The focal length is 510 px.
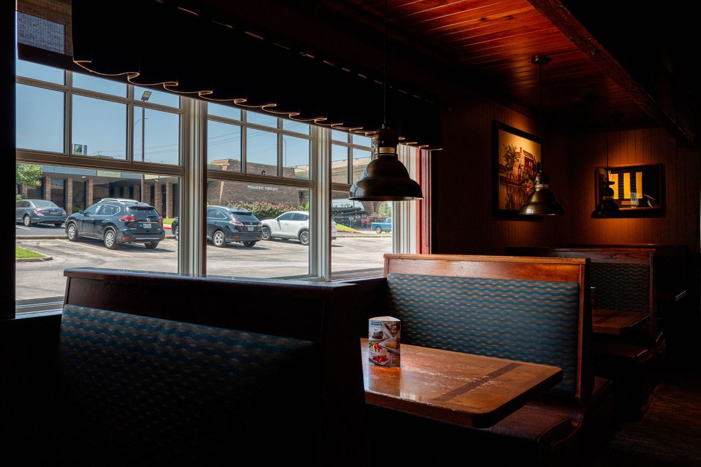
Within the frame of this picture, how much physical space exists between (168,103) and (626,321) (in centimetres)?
281

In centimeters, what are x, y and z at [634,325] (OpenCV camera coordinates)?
(158, 51, 284)

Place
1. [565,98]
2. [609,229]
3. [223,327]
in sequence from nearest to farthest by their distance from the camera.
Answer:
1. [223,327]
2. [565,98]
3. [609,229]

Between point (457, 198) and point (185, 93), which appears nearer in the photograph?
point (185, 93)

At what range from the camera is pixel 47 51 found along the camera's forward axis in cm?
204

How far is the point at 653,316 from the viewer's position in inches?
136

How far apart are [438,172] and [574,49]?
4.50ft

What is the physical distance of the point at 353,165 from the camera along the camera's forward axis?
150 inches

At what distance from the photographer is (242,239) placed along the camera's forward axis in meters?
3.13

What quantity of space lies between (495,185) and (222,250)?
300 centimetres

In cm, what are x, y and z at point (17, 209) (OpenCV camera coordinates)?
(-141, -10, 216)

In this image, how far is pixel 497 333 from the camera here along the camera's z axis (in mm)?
2420

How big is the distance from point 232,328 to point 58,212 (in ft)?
5.07

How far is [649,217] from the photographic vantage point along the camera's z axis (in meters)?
6.35

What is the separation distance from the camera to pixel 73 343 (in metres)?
1.57

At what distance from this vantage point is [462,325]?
8.34ft

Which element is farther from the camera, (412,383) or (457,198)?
(457,198)

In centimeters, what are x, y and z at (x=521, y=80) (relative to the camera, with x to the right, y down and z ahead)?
(157, -140, 467)

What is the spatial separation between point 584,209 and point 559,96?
211 centimetres

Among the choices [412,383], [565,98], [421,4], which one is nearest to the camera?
[412,383]

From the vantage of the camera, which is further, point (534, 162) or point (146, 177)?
point (534, 162)

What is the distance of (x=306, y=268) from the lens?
3514 millimetres

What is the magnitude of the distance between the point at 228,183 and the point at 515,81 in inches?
119
